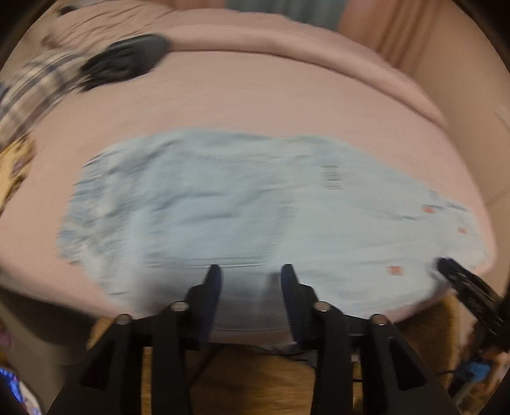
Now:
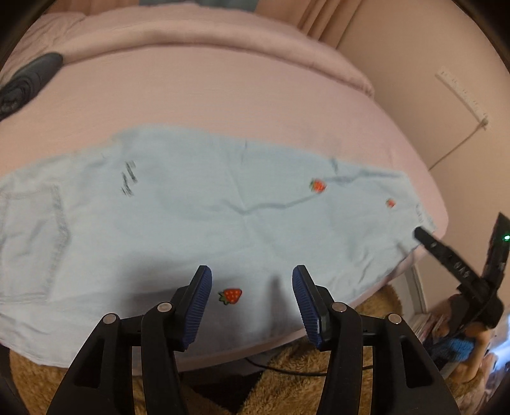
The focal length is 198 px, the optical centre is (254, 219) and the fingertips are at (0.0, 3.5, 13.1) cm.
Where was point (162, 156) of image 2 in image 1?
[350, 166]
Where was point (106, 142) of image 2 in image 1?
[298, 141]
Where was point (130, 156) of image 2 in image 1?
[330, 160]
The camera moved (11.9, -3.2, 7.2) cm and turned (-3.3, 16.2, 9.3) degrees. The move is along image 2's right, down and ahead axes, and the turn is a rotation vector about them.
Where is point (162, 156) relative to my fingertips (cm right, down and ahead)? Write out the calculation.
Match in image 1: (350, 166)
Lens distortion: too large to triangulate
Depth by eye ≈ 15.3 cm
Right of the camera ≈ -8.1 cm
Down from the camera ≈ -5.5 cm
Offset = (right, down, depth) − fingertips = (-8.1, -5.5, 15.3) − (0.0, 3.5, 13.1) = (-8.1, -9.0, 2.2) cm
Would the fingertips close on that exact spot? no
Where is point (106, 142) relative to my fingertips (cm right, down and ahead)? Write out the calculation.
Match in image 1: (298, 141)
Lens distortion: too large to triangulate
Depth by eye ≈ 14.1 cm
Right of the camera ≈ -14.4 cm
Down from the camera ≈ -7.4 cm
Offset = (right, down, depth) − fingertips = (-14.4, -7.4, 14.1) − (0.0, 3.5, 13.1) = (-14.4, -10.9, 1.0) cm
Would the fingertips close on that exact spot? no
